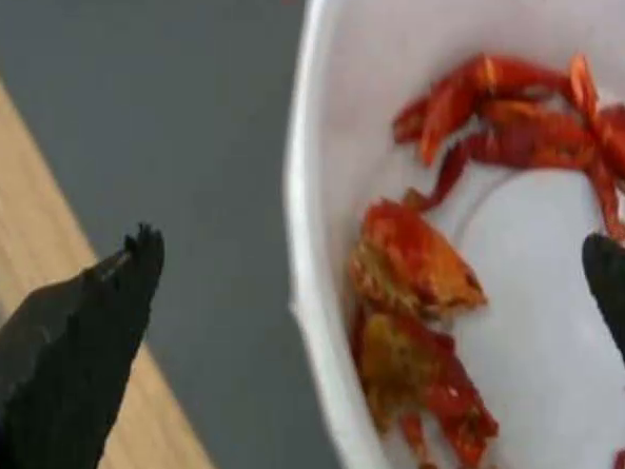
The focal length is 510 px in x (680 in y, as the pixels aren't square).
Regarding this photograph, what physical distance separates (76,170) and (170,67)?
6.1cm

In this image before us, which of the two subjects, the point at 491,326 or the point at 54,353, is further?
the point at 491,326

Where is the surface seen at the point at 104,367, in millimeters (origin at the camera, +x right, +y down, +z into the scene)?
(-40, 19, 100)

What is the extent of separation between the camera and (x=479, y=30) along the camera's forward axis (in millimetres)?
219

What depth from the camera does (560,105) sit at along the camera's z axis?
22.5 centimetres

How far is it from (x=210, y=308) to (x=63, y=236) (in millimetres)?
72

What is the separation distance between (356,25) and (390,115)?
0.04 meters

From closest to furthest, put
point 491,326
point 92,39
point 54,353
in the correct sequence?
point 54,353 < point 491,326 < point 92,39

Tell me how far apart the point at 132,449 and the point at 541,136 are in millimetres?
197

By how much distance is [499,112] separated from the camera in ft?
0.72

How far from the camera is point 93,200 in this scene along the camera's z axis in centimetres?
24.2

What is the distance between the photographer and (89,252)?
232 millimetres

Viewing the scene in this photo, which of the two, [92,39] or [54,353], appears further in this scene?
[92,39]

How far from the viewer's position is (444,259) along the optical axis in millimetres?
190

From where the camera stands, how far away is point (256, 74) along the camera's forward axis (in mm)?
269

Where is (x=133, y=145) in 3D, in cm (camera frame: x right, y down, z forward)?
(-8.6, -3.2, 25.3)

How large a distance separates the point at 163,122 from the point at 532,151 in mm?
174

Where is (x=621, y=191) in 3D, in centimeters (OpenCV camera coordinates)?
(13.6, -1.4, 22.0)

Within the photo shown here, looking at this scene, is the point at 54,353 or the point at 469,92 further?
the point at 469,92

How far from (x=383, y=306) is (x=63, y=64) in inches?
7.57

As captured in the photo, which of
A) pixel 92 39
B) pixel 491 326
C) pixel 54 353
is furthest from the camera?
pixel 92 39

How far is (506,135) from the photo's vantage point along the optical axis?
0.727ft

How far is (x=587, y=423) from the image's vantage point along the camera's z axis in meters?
0.19
